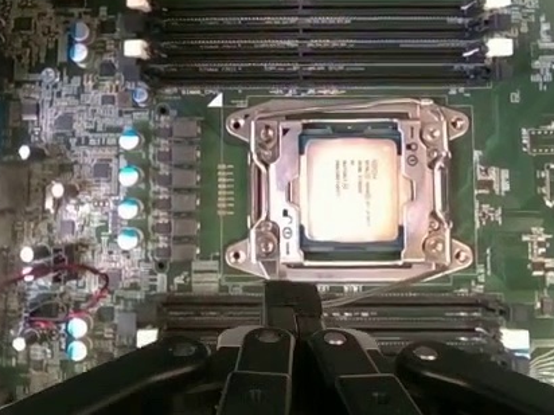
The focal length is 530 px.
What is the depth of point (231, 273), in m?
0.222
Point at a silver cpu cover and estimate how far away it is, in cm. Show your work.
Location: (348, 176)
Edge pixels: (349, 102), (349, 282)
Apparent size = 282 - 102 = 180 px
Physical size ≈ 7.5 cm
Distance = focal length * physical size / apparent size = 530 * 7.5 / 180 = 22.1 cm
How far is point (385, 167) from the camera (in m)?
0.216
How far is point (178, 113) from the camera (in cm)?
22.6
